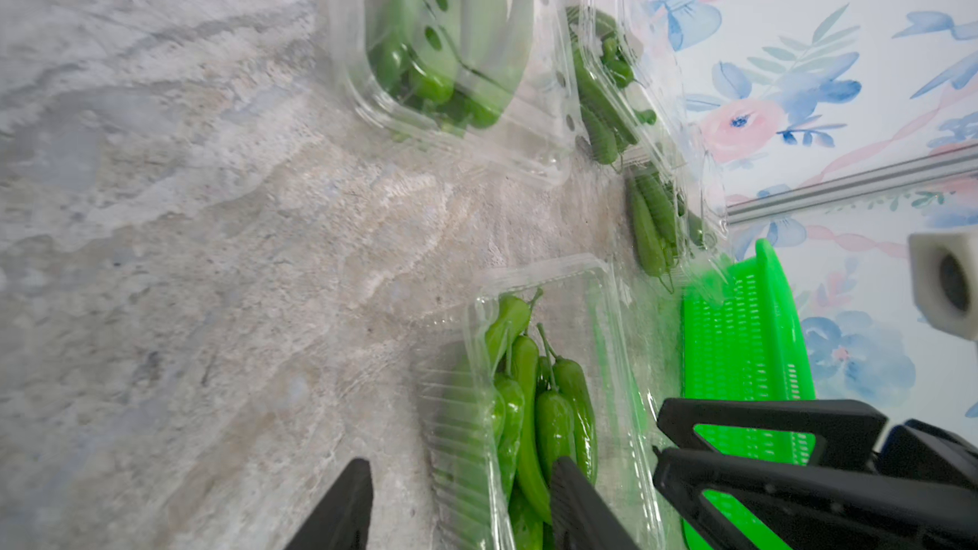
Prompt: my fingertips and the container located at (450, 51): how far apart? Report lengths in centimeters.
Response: 12.0 cm

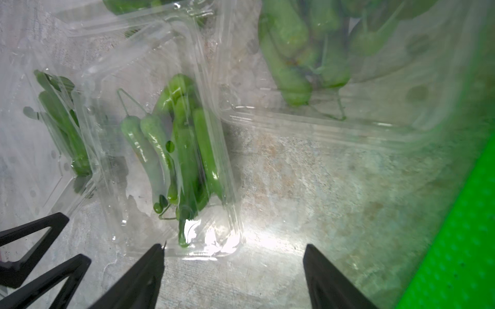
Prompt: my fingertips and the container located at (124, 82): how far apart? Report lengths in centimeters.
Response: 24.3 cm

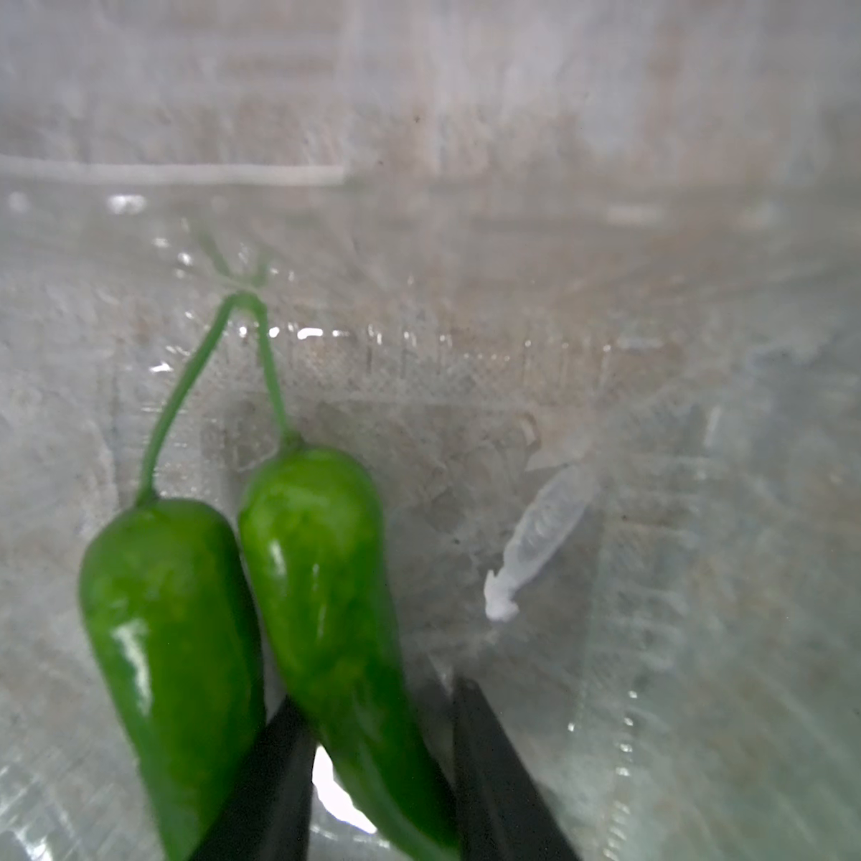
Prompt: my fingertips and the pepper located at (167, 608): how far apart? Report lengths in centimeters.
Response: 4.9 cm

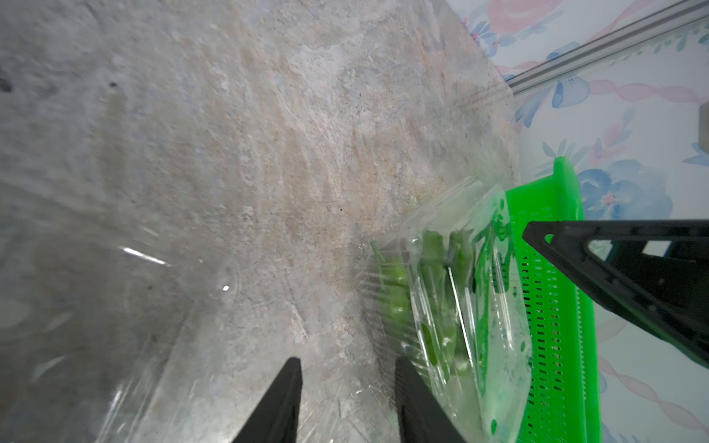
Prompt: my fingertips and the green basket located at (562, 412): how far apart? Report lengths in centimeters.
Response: 27.9 cm

